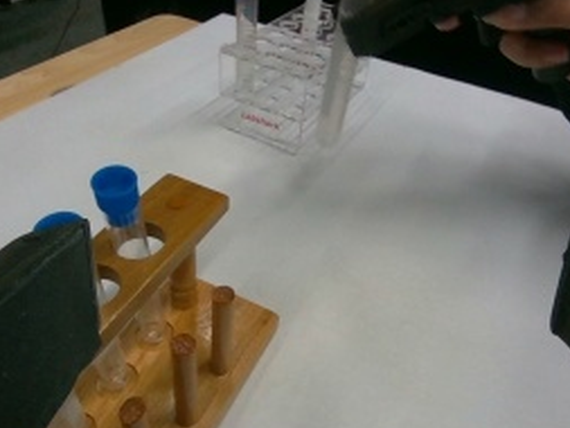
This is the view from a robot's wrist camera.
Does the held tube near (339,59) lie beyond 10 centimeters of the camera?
Yes.
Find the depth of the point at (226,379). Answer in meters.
0.237 meters.
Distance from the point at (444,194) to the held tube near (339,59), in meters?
0.171 meters.
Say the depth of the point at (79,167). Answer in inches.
14.8 inches.
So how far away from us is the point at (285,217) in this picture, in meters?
0.354 meters.
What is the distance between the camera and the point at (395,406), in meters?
0.251 meters.
